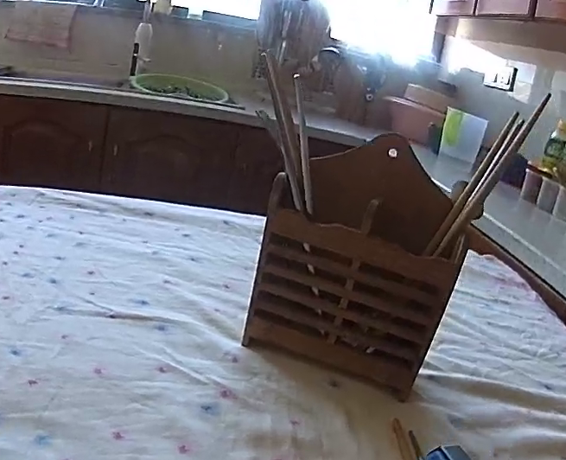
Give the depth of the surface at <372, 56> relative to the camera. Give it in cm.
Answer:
184.7 cm.
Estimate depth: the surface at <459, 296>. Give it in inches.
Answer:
25.1 in.
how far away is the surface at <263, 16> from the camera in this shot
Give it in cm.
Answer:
173.6 cm.
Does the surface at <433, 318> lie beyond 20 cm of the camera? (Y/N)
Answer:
Y.
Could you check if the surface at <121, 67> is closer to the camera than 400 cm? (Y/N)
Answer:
Y.
